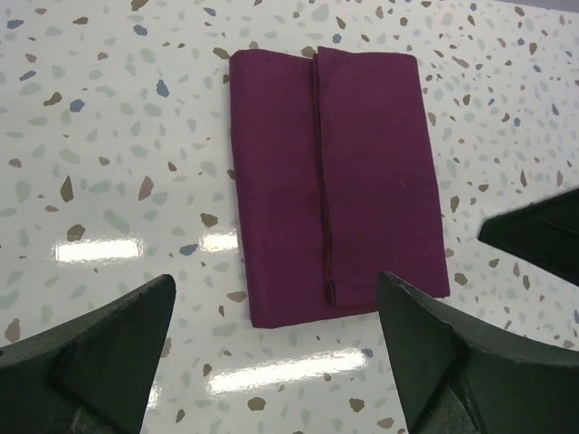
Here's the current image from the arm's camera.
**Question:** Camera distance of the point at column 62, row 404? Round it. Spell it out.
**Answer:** three inches

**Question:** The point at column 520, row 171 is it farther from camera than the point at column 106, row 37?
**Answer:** yes

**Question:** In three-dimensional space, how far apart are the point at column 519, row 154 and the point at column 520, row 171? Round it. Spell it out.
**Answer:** one inch

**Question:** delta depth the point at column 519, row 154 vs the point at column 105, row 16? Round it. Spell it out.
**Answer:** six inches

